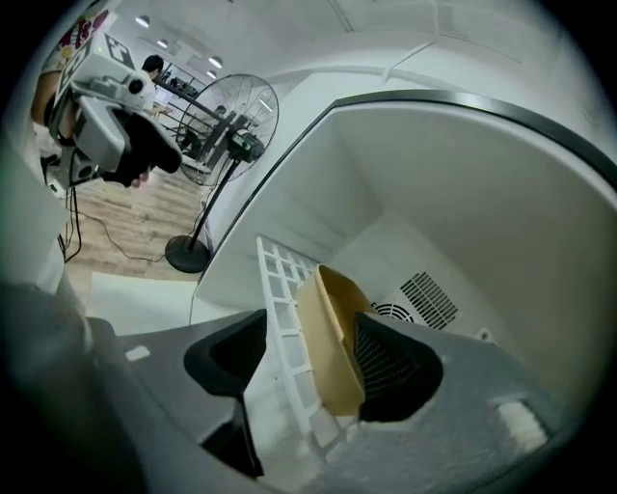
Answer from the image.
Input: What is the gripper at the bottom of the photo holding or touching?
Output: A tan container
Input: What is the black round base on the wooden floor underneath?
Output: A standing fan
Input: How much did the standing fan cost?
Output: The photo doesn't show what the fan cost, so I can't tell.
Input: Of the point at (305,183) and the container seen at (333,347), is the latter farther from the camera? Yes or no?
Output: no
